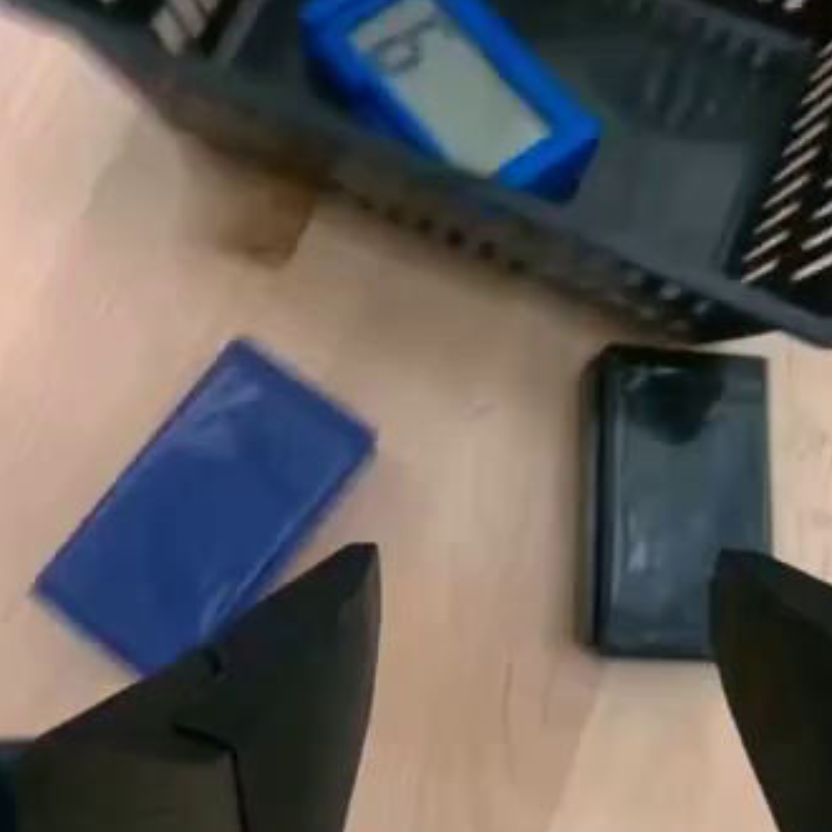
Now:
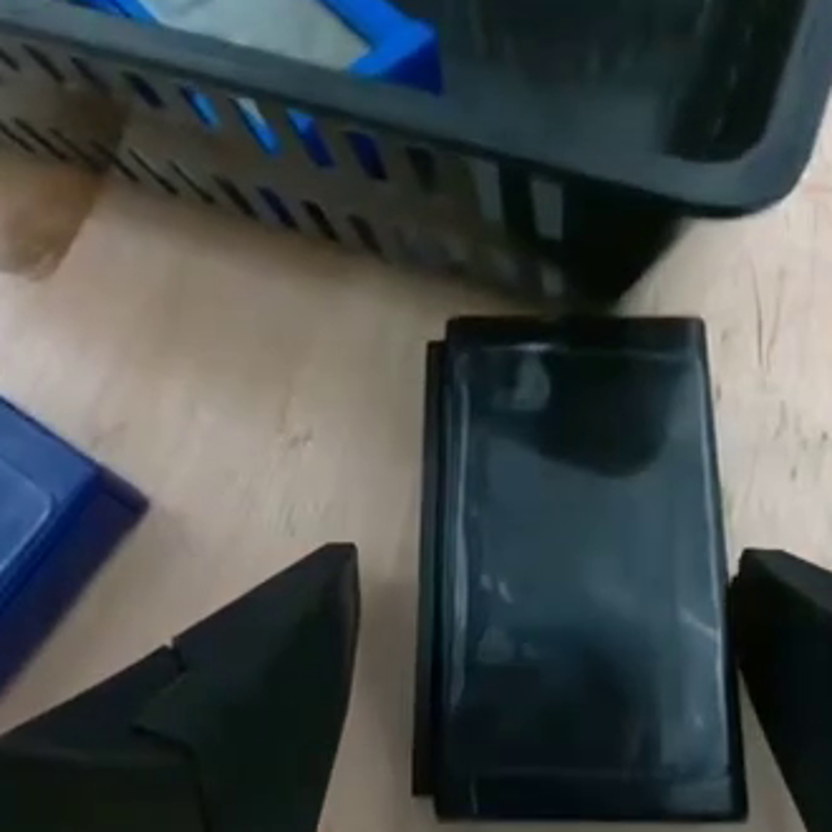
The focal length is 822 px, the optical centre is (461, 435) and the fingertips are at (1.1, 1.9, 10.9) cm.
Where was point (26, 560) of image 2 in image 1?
[330, 489]
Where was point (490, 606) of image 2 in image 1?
[633, 533]
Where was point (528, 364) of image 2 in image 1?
[659, 381]
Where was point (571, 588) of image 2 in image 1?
[680, 528]
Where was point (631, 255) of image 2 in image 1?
[740, 329]
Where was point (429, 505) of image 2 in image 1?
[588, 469]
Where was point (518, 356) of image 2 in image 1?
[653, 375]
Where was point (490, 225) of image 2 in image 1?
[631, 287]
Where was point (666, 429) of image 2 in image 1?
[744, 433]
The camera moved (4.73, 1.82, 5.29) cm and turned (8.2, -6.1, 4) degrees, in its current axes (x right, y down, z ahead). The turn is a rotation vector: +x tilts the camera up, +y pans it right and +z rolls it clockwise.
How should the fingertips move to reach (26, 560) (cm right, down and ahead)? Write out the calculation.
In image 1: (330, 489)
Lens distortion: small
Corrected for the turn = (330, 489) rotated by (-8.2, 6.1, -4) degrees = (425, 614)
Disparity in x = 425 − 26 = 399 px
Pixels from centre = 425 − 461 = -36 px
Depth = (focal length × move right − pixels from centre × move ahead) ÷ disparity = (822 × 4.73 − (-36) × 5.29) ÷ 399 = (3888.06 − (-190.44)) ÷ 399 = 4078.5 ÷ 399 = 10.2 cm
Right of the camera = (x − centre x) × depth ÷ focal length = (26 − 461) × 10.2 ÷ 822 = -5.4 cm
Down from the camera = (y − centre y) × depth ÷ focal length = (560 − 435) × 10.2 ÷ 822 = 1.6 cm
Offset = (right, down, depth) − fingertips = (-5.4, 1.6, 10.2) − (1.1, 1.9, 10.9) = (-6.5, -0.3, -0.7) cm
Between the fingers? no
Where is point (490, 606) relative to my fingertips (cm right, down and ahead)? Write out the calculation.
In image 1: (633, 533)
Lens distortion: small
Corrected for the turn = (633, 533) rotated by (-8.2, 6.1, -4) degrees = (744, 644)
Disparity in x = 744 − 490 = 254 px
Pixels from centre = 744 − 461 = 283 px
Depth = (focal length × move right − pixels from centre × move ahead) ÷ disparity = (822 × 4.73 − 283 × 5.29) ÷ 254 = (3888.06 − 1497.07) ÷ 254 = 2390.99 ÷ 254 = 9.4 cm
Right of the camera = (x − centre x) × depth ÷ focal length = (490 − 461) × 9.4 ÷ 822 = 0.3 cm
Down from the camera = (y − centre y) × depth ÷ focal length = (606 − 435) × 9.4 ÷ 822 = 2.0 cm
Offset = (right, down, depth) − fingertips = (0.3, 2.0, 9.4) − (1.1, 1.9, 10.9) = (-0.8, 0.1, -1.5) cm
Between the fingers? yes
